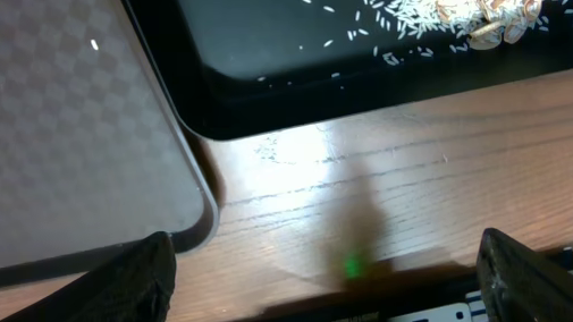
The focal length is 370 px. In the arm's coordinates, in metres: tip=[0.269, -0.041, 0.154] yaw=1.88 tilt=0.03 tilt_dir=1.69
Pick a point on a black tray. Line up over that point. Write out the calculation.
Black tray: at (301, 95)
Spot straight below the gripper: (312, 74)
Error right in the image ≈ -0.007 m
Error up in the image ≈ -0.012 m
Image right, in the arm's axes = (cos(yaw), sin(yaw)) = (cos(1.88), sin(1.88)) = (-0.304, 0.953)
Image up, in the arm's axes = (-sin(yaw), cos(yaw)) = (-0.953, -0.304)
Move = error right * image right + error up * image up = -0.007 * (-0.304, 0.953) + (-0.012) * (-0.953, -0.304) = (0.014, -0.003) m
New position = tip + move = (0.269, -0.041) + (0.014, -0.003) = (0.283, -0.044) m
Length of the move = sqrt(0.014^2 + (-0.003)^2) = 0.014 m
Lined up before moving (within 0.02 m)? 0.014 < 0.02, so yes
